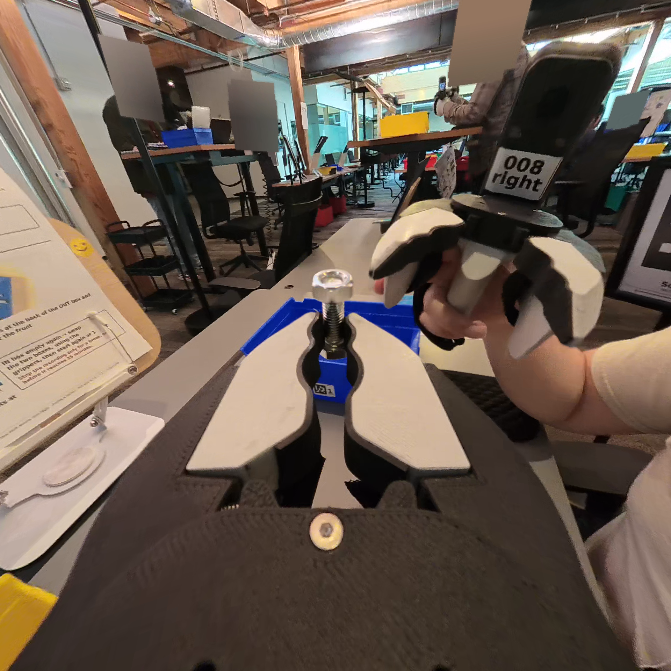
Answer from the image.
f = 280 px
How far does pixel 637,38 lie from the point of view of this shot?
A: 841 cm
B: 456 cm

B

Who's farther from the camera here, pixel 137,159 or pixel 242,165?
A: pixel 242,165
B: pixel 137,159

A

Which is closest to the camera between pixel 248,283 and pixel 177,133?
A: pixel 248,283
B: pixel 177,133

A

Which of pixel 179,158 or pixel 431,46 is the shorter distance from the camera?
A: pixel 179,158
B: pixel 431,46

A

